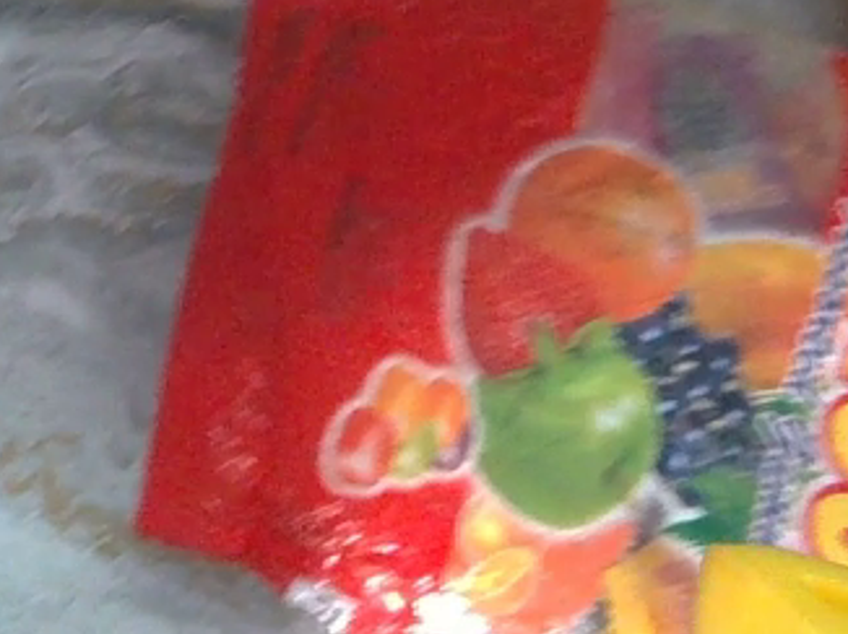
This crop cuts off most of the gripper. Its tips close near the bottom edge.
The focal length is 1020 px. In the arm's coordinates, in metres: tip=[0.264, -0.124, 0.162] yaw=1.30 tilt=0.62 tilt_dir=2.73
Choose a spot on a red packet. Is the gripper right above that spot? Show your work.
Red packet: pixel (544, 354)
Spot straight below the gripper: (258, 501)
Offset right in the picture ~ 0.052 m
Offset up in the picture ~ 0.027 m
Picture right, in the arm's axes = (cos(yaw), sin(yaw)) = (cos(1.30), sin(1.30)) = (0.267, 0.964)
Picture up, in the arm's axes = (-sin(yaw), cos(yaw)) = (-0.964, 0.267)
Move = offset right * picture right + offset up * picture up = 0.052 * (0.267, 0.964) + 0.027 * (-0.964, 0.267) = (-0.012, 0.057) m
New position = tip + move = (0.264, -0.124) + (-0.012, 0.057) = (0.252, -0.067) m
Distance to move = sqrt((-0.012)**2 + 0.057**2) = 0.058 m
Lined up (within 0.02 m)? 0.058 >= 0.02, so no
